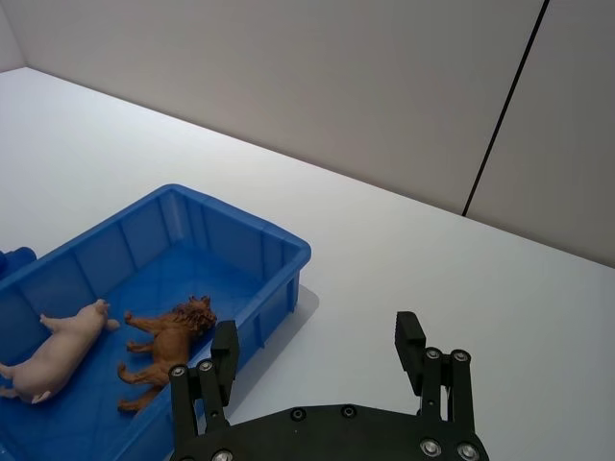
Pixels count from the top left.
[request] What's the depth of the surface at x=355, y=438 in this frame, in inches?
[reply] ~4.0 inches.
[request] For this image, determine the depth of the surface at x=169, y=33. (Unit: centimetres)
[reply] ~59.0 centimetres.
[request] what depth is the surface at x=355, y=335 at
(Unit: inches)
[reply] ~13.5 inches.
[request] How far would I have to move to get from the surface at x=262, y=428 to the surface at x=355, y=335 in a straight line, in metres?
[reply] ~0.244 metres.
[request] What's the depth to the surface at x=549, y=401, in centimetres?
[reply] ~29.8 centimetres.
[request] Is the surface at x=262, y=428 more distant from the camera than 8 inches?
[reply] No.
